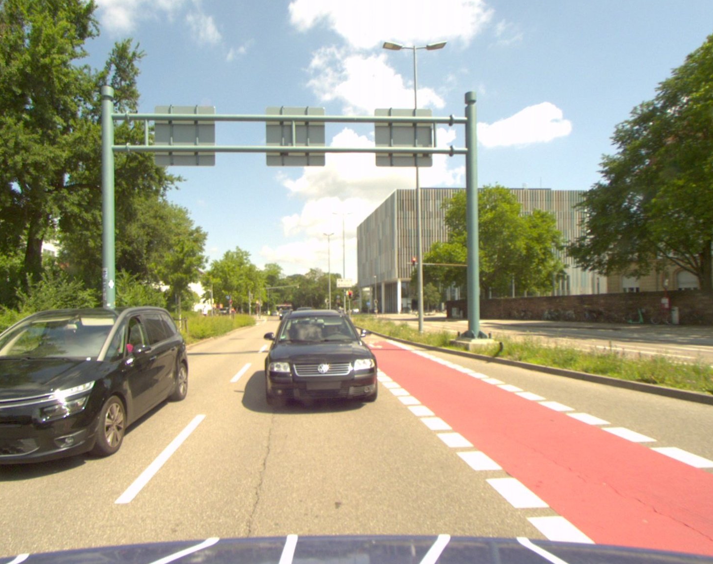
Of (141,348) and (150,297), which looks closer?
(141,348)

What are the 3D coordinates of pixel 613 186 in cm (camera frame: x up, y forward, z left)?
(639, 3444, -1716)

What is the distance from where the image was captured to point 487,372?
10.6 metres

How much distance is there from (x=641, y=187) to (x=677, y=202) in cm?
463

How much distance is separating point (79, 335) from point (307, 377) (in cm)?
306

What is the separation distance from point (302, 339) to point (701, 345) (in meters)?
19.5

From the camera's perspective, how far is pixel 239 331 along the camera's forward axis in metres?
30.2

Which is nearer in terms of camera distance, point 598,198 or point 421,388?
point 421,388

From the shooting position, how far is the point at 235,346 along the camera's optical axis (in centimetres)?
1860

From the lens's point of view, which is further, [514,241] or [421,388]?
[514,241]

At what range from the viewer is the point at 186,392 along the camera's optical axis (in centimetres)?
750

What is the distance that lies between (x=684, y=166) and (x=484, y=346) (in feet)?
69.6

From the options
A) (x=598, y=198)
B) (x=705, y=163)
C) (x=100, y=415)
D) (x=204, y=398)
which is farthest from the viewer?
(x=598, y=198)

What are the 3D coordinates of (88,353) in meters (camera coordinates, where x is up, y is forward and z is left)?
(-1.14, 6.55, 4.31)

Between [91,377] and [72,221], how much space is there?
80.8 ft

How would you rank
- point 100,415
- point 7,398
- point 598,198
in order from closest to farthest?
1. point 7,398
2. point 100,415
3. point 598,198

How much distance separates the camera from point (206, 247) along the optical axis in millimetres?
43474

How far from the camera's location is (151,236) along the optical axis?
33.4 meters

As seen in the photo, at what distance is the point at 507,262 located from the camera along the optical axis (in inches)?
2063

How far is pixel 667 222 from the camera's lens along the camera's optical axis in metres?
26.0

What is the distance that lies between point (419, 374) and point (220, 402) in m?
4.78

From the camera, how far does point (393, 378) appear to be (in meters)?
9.99

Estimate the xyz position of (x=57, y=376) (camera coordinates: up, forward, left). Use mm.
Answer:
(-989, 4260, 3164)
